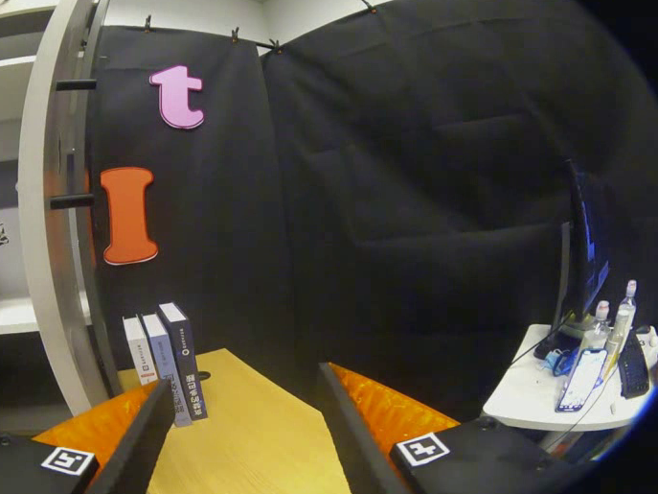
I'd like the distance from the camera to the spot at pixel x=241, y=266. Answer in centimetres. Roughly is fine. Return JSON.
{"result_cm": 102}
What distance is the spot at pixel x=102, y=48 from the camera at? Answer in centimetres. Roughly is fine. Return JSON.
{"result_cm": 61}
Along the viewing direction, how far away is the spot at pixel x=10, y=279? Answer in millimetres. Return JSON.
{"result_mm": 392}
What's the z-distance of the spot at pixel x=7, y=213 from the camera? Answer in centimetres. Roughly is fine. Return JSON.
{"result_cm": 38}
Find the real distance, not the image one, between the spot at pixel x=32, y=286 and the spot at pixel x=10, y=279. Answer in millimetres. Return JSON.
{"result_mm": 602}
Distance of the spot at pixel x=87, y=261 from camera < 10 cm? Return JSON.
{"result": false}
